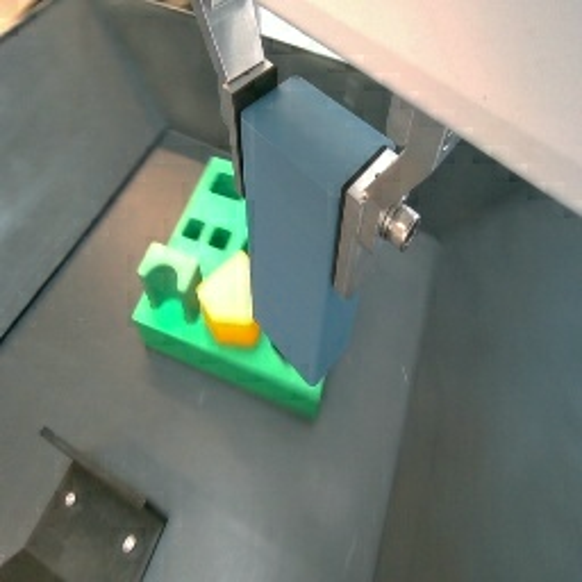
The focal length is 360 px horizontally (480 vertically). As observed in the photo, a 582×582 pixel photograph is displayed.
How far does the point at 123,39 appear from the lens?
23.34 inches

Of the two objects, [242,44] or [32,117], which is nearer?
[242,44]

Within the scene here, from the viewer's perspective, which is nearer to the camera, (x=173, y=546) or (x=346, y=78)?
(x=173, y=546)

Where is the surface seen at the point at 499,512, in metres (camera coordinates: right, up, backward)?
(0.179, -0.139, -0.293)

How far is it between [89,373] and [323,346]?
1.239 ft

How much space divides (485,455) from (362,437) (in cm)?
12.8

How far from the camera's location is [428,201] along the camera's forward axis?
51.5 cm

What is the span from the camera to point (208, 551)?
357 mm

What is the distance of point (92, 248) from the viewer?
0.522 meters

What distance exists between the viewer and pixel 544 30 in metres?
0.058

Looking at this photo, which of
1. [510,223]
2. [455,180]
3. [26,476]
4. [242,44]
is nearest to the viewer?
[242,44]

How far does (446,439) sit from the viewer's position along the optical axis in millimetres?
362

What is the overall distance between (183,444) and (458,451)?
29.2cm

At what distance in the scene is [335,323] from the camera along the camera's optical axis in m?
0.168

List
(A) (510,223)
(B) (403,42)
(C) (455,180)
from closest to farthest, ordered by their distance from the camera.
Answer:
(B) (403,42) → (A) (510,223) → (C) (455,180)

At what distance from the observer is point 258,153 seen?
0.129 m

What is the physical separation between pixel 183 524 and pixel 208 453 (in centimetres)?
5.8

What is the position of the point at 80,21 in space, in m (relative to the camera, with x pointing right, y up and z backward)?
(-0.329, 0.326, -0.567)

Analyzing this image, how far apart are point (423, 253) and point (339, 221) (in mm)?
447

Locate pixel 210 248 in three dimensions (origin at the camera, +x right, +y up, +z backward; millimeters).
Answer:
(-96, 41, -461)

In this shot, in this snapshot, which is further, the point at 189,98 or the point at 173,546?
the point at 189,98

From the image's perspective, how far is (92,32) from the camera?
1.892 ft

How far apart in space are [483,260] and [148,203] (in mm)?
489
